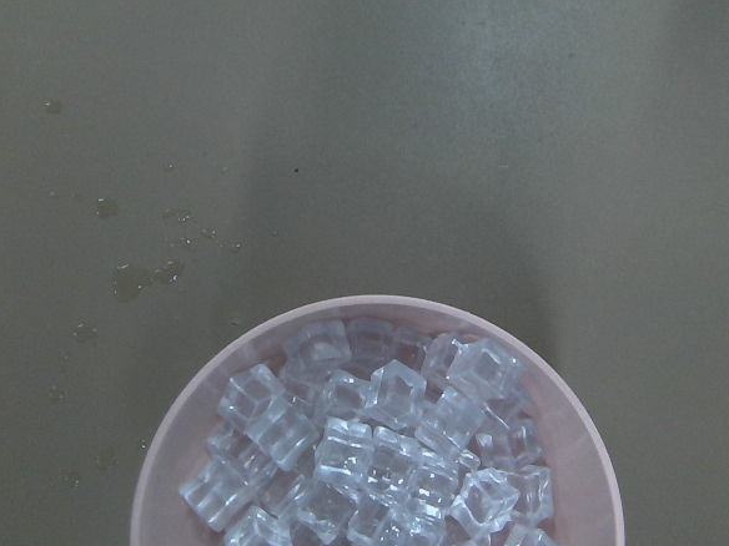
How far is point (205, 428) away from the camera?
0.274 m

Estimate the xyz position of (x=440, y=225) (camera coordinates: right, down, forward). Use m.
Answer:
(0.044, -0.028, 0.333)

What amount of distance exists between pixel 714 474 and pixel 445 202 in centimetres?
22.0

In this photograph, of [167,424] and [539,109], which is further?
[539,109]

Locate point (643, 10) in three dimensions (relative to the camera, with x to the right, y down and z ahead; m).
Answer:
(0.163, -0.154, 0.332)

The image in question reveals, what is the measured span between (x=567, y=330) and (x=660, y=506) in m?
0.114

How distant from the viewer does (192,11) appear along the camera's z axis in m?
0.340

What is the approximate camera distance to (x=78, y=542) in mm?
334

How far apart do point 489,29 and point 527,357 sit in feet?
0.666

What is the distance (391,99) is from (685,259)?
0.194 meters

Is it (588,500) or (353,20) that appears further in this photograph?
(353,20)

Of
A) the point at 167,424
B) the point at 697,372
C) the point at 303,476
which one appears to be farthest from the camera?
the point at 697,372

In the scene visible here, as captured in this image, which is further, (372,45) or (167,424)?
(372,45)

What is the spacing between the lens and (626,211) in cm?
32.9

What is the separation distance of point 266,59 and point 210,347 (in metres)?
0.171

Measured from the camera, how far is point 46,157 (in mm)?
340

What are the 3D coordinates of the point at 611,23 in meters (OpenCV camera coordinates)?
(0.144, -0.146, 0.333)

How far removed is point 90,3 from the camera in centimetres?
34.2

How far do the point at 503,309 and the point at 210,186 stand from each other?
0.184m

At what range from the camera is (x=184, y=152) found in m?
0.338

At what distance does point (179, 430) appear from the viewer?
24.8 centimetres

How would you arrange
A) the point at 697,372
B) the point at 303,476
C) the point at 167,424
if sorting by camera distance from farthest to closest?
the point at 697,372, the point at 303,476, the point at 167,424

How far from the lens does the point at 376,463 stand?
0.266 meters
